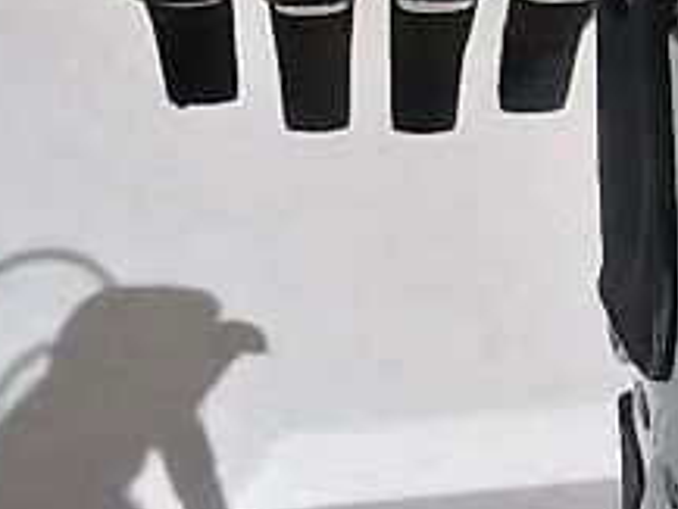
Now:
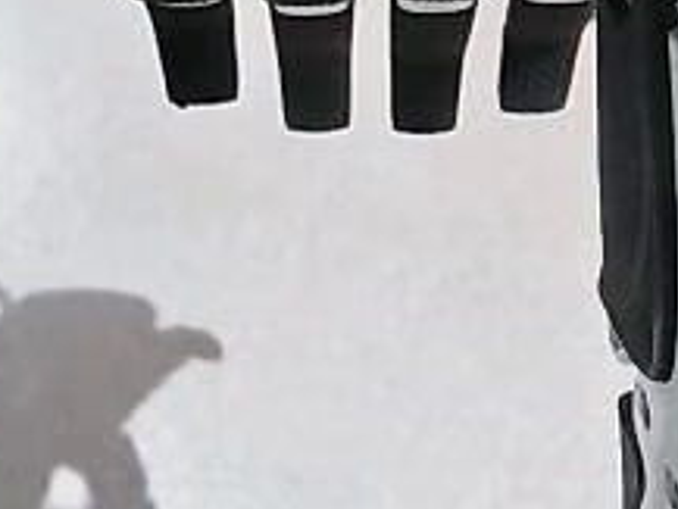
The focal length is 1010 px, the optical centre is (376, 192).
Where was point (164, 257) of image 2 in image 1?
out of view
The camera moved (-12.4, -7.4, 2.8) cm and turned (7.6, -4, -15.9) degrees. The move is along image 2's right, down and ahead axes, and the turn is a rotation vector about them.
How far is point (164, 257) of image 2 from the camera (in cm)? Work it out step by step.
Match in image 1: out of view, so can't triangulate
Depth by eye ≈ 56.4 cm
